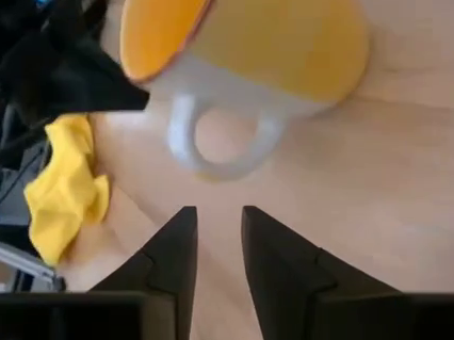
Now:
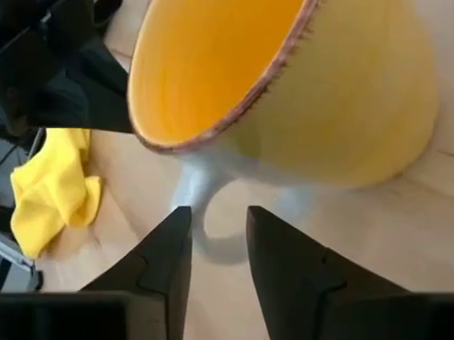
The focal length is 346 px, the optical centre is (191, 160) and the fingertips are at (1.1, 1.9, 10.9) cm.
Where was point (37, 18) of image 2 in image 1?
[39, 26]
